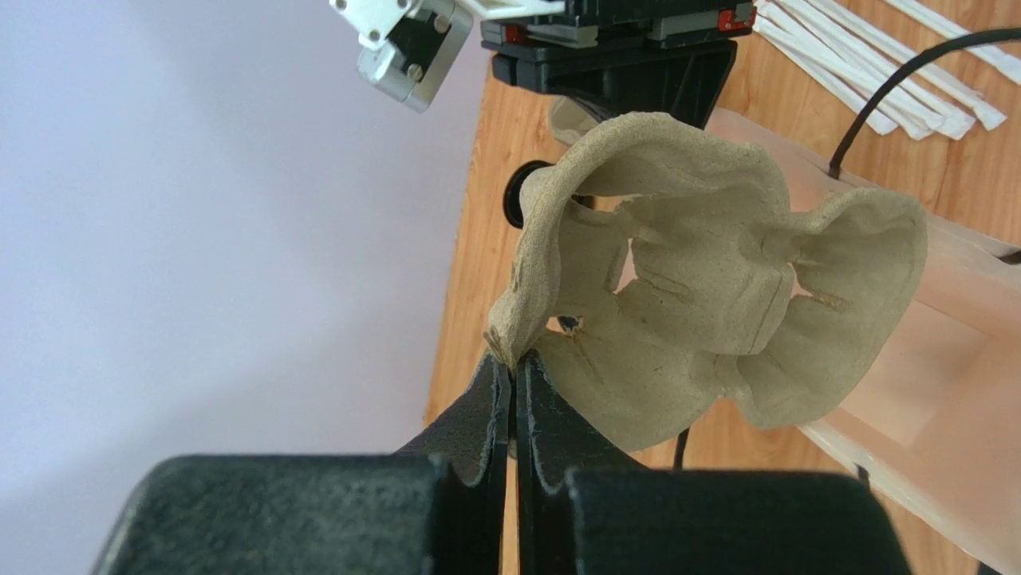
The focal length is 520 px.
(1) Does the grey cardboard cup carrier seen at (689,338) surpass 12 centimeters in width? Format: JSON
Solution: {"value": false}
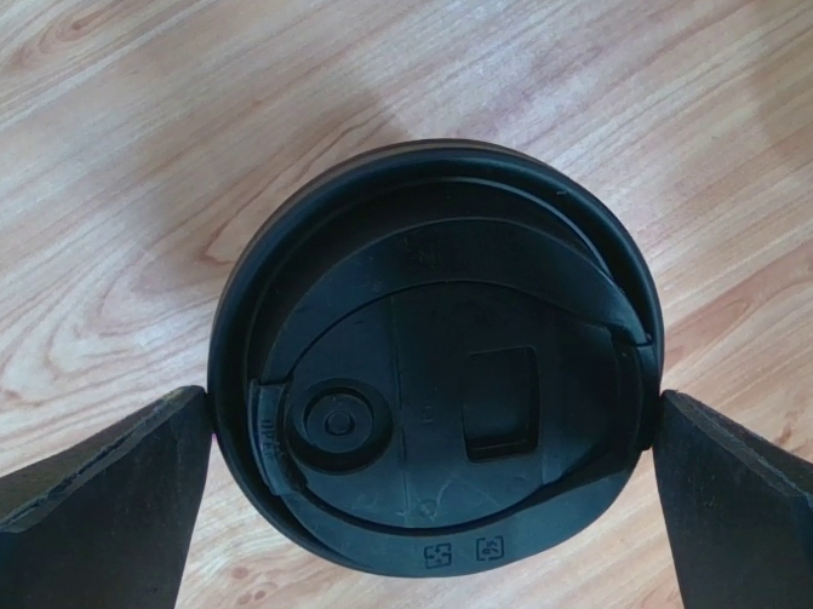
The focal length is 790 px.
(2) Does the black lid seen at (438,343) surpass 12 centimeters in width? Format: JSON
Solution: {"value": false}
